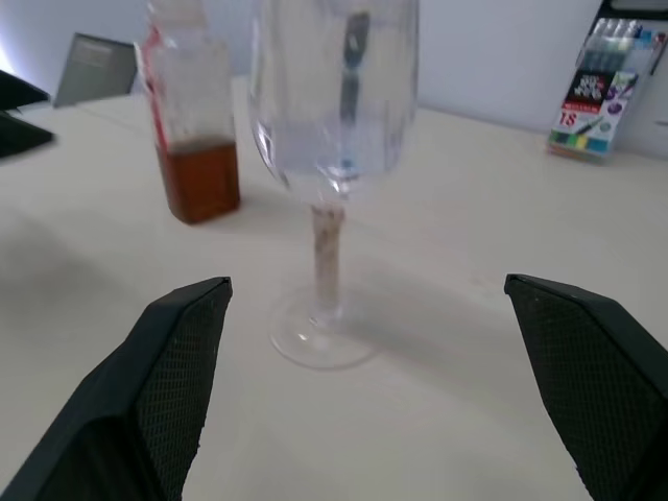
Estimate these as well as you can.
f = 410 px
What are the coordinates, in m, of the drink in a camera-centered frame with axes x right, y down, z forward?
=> (-0.102, -0.062, 0.326)
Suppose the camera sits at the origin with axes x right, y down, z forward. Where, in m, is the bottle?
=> (-0.096, -0.118, 0.273)
